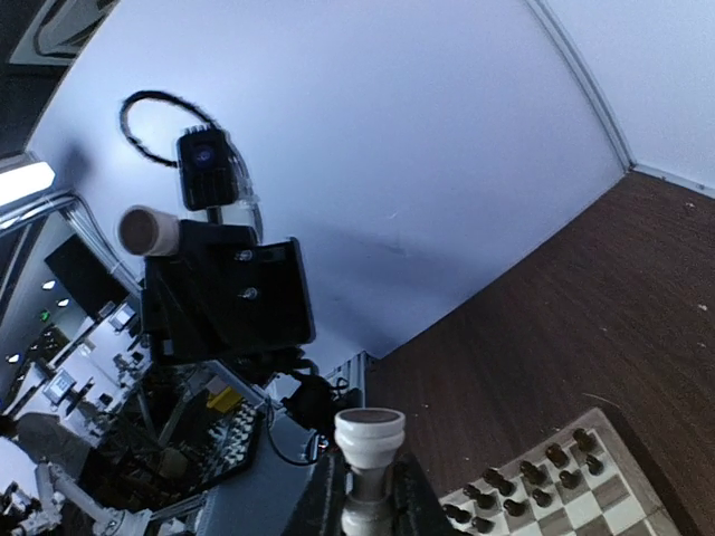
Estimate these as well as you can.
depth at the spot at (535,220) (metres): 0.723
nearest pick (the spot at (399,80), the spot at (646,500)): spot at (646,500)
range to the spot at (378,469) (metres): 0.083
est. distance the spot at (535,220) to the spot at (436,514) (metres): 0.756
